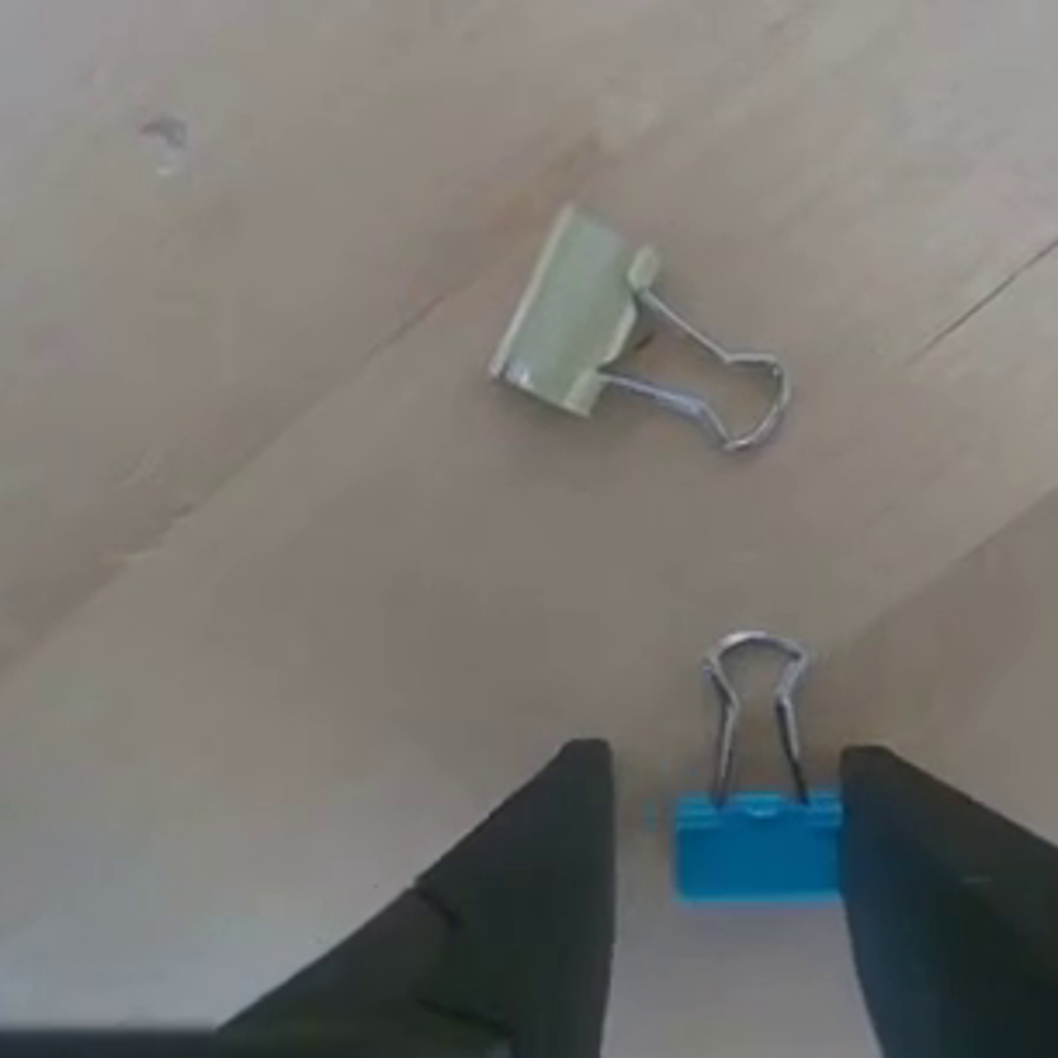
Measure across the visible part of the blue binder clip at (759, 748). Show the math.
Actual size ≈ 2.4 cm
Edges: (759, 633), (759, 903)
Apparent size = 903 − 633 = 270 px
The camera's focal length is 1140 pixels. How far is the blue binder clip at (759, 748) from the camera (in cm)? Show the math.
Distance = focal length × actual size ÷ apparent size = 1140 × 2.4 ÷ 270 = 10.1 cm
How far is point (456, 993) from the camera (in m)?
0.064
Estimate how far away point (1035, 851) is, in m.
0.081
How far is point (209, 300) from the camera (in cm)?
8.4
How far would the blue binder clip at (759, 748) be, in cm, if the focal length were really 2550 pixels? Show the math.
Distance = focal length × actual size ÷ apparent size = 2550 × 2.4 ÷ 270 = 22.7 cm
